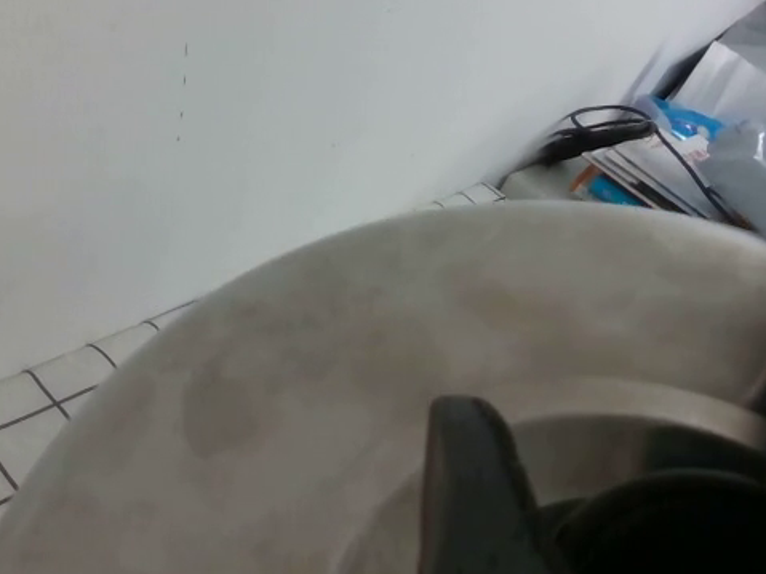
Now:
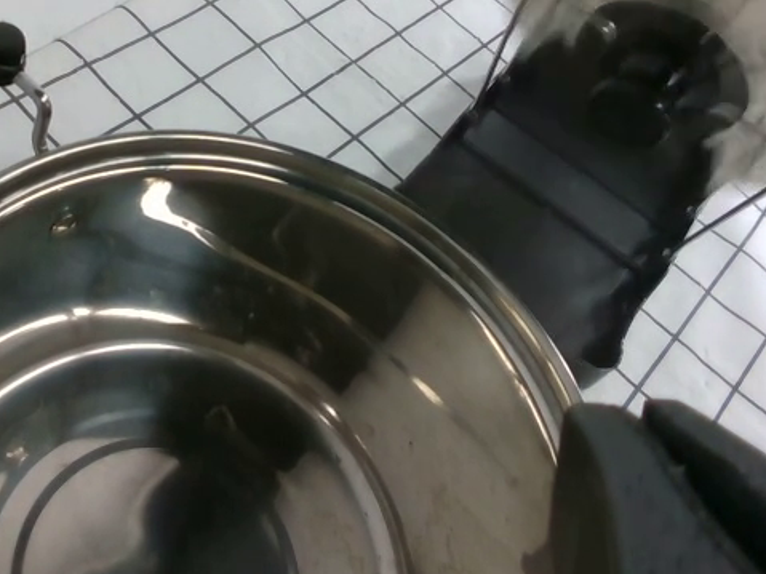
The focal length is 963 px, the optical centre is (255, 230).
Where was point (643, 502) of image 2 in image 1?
on the gripper
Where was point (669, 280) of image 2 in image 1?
out of view
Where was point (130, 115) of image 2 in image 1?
out of view
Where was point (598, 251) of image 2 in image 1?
out of view
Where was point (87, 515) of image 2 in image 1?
out of view
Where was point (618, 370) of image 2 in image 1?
out of view
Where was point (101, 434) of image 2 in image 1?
out of view
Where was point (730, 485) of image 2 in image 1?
on the gripper
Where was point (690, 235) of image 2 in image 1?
out of view
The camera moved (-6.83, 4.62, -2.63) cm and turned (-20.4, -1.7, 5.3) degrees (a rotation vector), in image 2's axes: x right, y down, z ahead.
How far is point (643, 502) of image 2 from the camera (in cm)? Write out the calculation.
Same point in image 1: it moves with the camera, so can't triangulate
Estimated depth ≈ 8.5 cm
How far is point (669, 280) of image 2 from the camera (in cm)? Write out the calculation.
Same point in image 1: out of view, so can't triangulate
Estimated depth ≈ 52.8 cm
